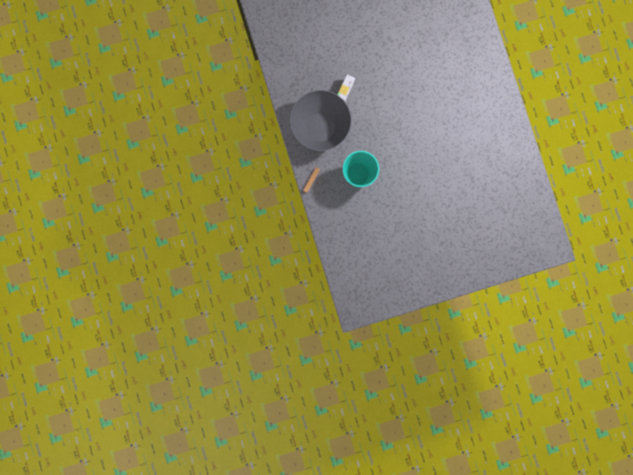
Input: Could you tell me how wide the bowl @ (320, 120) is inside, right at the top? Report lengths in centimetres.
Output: 13.9 cm
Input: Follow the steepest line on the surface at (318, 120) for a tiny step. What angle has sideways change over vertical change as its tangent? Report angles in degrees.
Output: 90°
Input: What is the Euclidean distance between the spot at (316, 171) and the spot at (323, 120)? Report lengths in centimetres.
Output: 12.6 cm
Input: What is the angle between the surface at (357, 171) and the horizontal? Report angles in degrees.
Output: 0°
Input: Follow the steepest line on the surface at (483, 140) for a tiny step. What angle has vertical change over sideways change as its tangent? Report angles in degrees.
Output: 0°
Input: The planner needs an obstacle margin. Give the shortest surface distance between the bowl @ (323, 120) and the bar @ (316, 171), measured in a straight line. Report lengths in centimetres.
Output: 4.6 cm
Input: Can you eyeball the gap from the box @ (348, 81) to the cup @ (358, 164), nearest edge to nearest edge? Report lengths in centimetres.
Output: 13.8 cm
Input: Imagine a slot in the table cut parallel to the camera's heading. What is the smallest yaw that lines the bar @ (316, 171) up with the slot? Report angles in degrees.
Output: 29°
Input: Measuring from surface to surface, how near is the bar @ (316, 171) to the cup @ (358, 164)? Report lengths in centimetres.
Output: 6.2 cm
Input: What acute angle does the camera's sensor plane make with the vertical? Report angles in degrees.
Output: 88°
